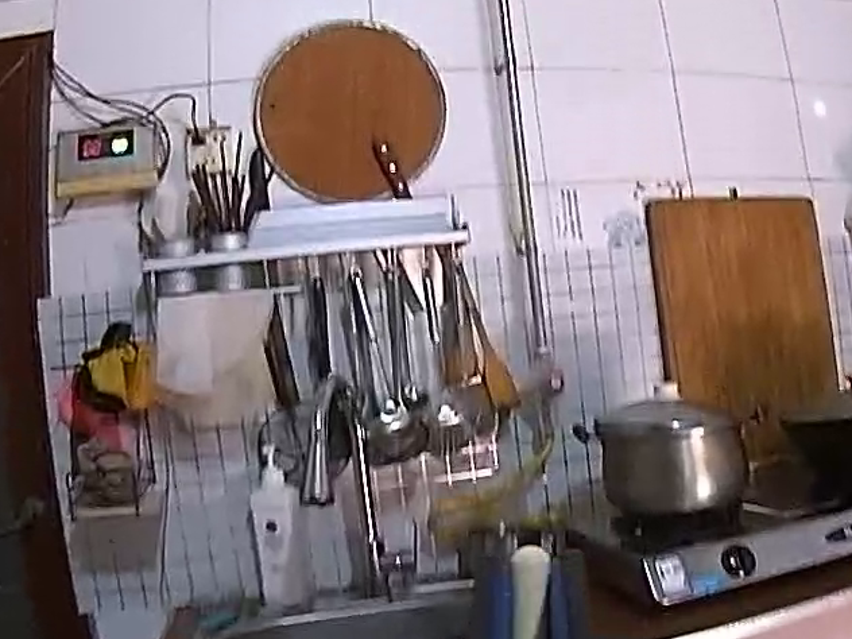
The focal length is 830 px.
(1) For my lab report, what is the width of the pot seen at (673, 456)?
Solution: approximately 0.24 m
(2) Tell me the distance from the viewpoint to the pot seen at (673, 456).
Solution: approximately 1.27 m
